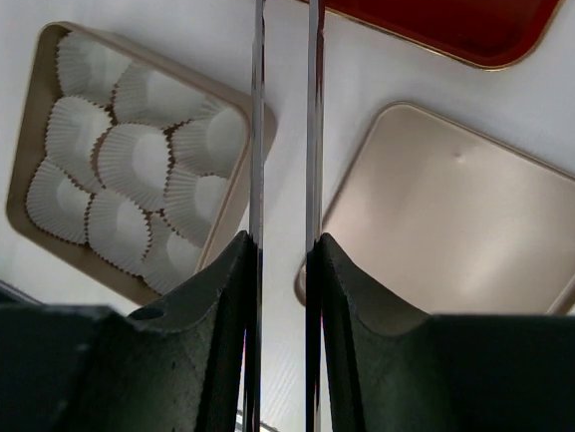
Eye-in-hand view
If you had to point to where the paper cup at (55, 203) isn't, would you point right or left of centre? Right
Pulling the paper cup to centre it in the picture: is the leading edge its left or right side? Right
